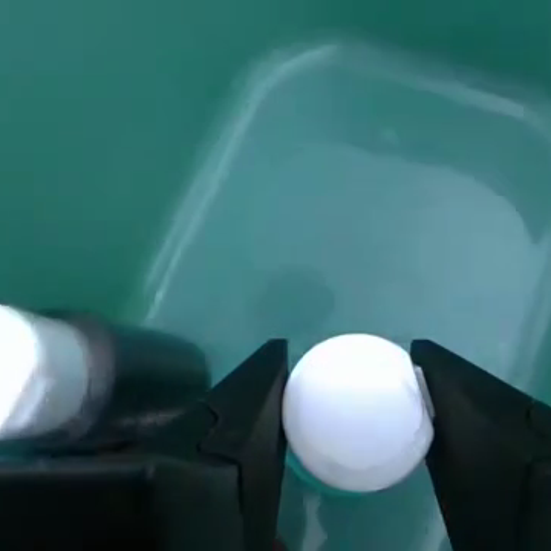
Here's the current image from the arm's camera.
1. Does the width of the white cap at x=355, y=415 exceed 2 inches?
no
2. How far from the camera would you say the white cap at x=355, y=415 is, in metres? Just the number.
0.082
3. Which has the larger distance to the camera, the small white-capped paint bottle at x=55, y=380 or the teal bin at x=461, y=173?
teal bin
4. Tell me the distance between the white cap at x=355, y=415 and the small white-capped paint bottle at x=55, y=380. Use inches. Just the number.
2.4
